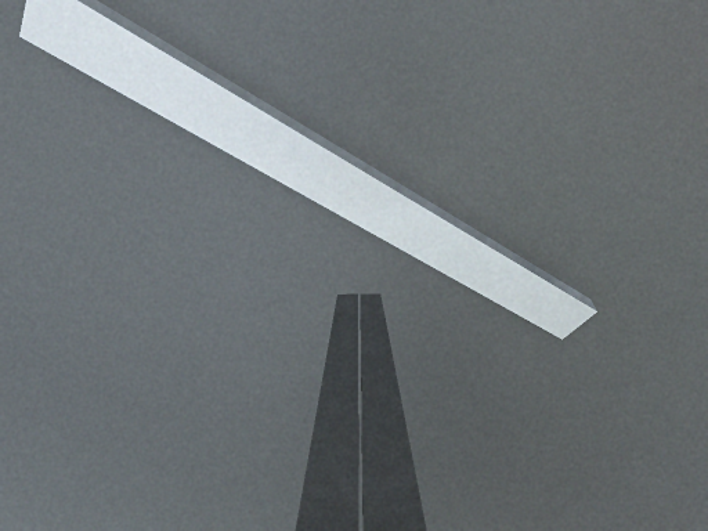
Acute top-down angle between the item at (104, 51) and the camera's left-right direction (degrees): 32°
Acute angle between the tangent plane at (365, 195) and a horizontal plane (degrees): 0°
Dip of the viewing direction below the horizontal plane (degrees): 54°
